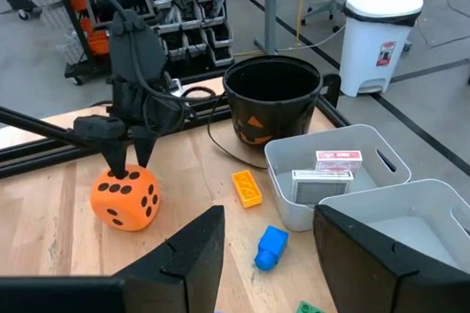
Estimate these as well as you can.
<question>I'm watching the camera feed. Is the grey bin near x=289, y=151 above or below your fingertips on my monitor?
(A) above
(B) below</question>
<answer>A</answer>
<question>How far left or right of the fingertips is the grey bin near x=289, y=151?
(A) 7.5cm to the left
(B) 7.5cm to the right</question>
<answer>B</answer>
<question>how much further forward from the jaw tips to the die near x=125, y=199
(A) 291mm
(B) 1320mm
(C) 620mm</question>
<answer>A</answer>
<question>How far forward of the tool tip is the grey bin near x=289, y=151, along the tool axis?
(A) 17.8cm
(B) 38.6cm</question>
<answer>B</answer>
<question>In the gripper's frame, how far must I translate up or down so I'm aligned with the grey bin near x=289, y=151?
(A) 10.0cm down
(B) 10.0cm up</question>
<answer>A</answer>
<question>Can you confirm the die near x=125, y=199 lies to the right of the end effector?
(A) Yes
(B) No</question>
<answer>B</answer>
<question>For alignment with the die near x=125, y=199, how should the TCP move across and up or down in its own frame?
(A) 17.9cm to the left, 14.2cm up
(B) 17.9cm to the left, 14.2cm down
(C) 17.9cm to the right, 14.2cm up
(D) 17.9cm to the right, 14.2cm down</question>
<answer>B</answer>
